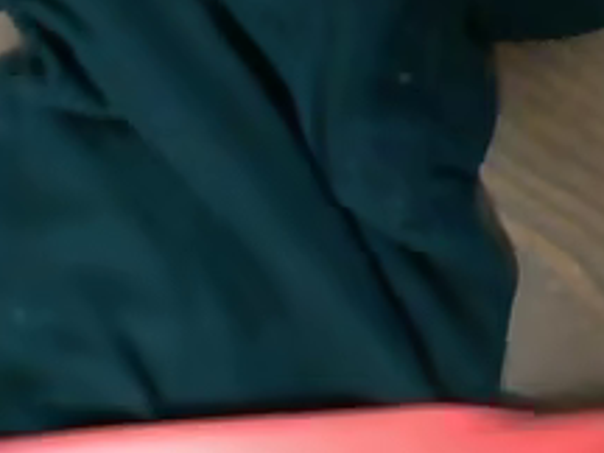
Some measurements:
Work out how far the spot at pixel (60,205) is from the spot at pixel (342,48). Use m.
Answer: 0.121 m
Estimate the camera's range to the spot at pixel (60,205). Use m.
Answer: 0.351 m
How far away does the spot at pixel (169,199) sit from the point where this was shot (m)?
Answer: 0.345 m
